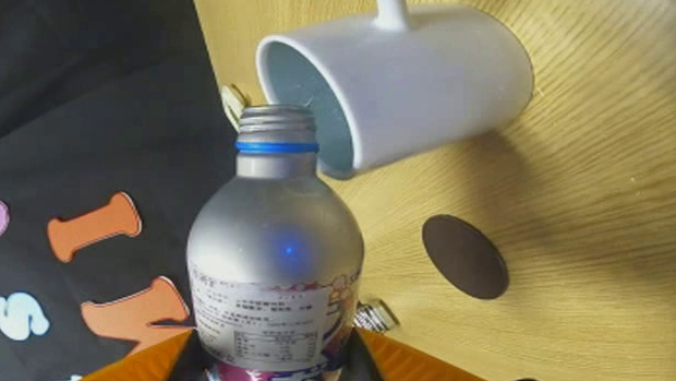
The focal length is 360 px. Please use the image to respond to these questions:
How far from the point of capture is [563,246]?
5.52 inches

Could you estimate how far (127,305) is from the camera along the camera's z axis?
62.5 cm

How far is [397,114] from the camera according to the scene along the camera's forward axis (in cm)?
9.6

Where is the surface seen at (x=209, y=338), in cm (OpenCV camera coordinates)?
(-4.3, 6.0, 11.0)

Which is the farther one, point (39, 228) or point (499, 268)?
point (39, 228)

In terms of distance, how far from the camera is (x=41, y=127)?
0.583 m

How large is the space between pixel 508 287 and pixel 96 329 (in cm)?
78.8

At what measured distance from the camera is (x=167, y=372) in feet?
0.306

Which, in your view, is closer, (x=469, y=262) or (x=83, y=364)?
(x=469, y=262)

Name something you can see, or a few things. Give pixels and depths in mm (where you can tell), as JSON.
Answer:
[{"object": "silver aluminium bottle", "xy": [274, 251], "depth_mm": 98}, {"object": "white cup", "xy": [401, 82], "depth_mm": 93}, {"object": "dark round coaster", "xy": [465, 256], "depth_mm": 221}, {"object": "wooden table", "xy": [636, 240]}, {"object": "small metal clip", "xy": [374, 316]}]

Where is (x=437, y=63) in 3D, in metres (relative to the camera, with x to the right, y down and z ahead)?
(0.030, -0.042, 0.095)

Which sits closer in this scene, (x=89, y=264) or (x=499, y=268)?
(x=499, y=268)

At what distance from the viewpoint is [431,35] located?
95 mm

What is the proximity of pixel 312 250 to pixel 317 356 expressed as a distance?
0.047 m

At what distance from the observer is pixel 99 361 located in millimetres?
578

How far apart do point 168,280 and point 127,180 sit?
264mm

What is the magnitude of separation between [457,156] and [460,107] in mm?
82

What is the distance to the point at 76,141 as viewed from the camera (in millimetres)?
618
